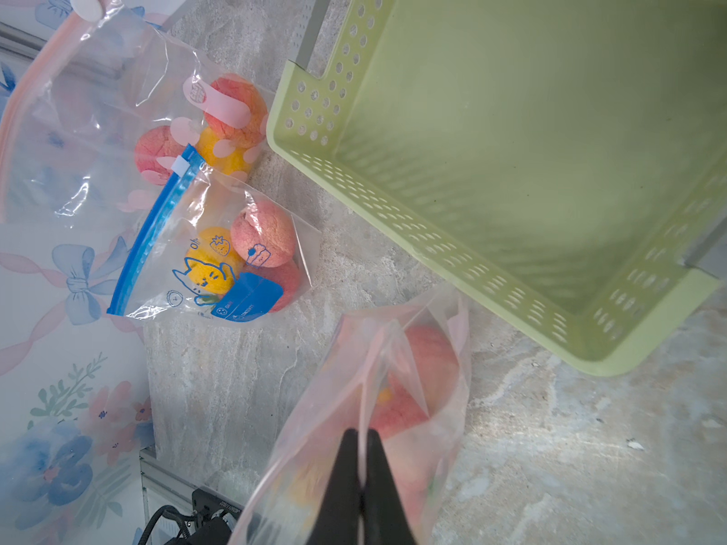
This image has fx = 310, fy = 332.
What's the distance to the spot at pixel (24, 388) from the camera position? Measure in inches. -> 20.3 inches, roughly.
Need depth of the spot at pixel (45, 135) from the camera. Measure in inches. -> I'd say 10.3 inches.
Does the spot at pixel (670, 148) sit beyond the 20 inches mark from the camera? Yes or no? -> no
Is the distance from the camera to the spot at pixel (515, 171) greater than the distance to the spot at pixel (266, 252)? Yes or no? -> no
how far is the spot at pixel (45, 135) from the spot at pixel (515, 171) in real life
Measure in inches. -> Just about 15.7 inches.
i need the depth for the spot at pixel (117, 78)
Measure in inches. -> I'd estimate 9.7 inches.
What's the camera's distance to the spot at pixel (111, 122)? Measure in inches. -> Looks like 10.9 inches.
